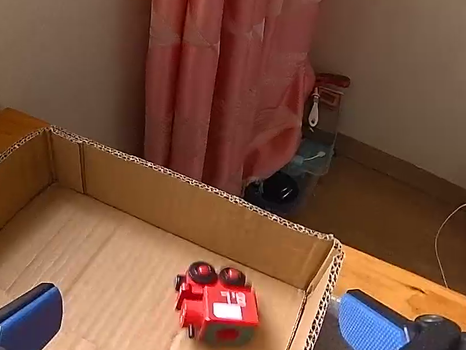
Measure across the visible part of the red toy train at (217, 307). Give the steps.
Actual span ≈ 4.9 cm
Edge pixels: (217, 272), (217, 344)
Apparent span = 344 - 272 = 72 px
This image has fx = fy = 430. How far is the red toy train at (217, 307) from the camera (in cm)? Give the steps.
Distance = focal length * actual span / apparent span = 430 * 4.9 / 72 = 29.3 cm
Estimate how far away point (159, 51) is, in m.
0.64
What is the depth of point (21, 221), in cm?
33.5
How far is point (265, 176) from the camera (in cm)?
105.1
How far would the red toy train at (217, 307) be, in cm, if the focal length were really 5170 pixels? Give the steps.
Distance = focal length * actual span / apparent span = 5170 * 4.9 / 72 = 351.8 cm
